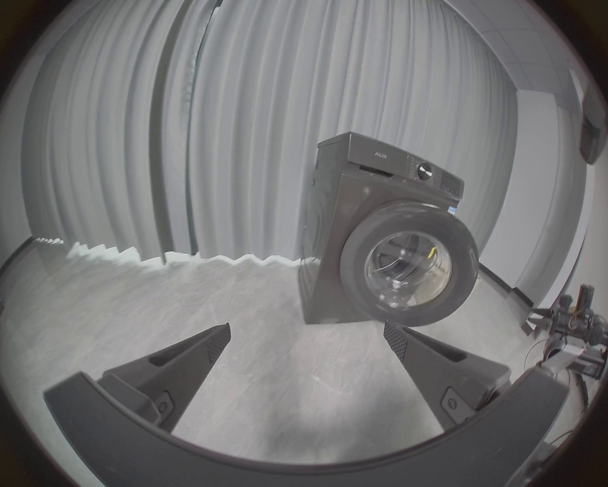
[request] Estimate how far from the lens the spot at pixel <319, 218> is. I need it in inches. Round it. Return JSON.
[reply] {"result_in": 26}
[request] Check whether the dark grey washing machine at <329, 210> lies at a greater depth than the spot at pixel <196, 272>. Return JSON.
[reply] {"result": false}
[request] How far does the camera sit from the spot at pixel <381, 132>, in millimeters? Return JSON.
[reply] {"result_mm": 892}
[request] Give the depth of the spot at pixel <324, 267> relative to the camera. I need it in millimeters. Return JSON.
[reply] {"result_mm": 610}
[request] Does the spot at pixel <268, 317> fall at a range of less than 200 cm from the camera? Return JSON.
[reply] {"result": true}
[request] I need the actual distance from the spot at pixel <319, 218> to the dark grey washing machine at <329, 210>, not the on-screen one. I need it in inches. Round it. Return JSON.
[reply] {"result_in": 5}
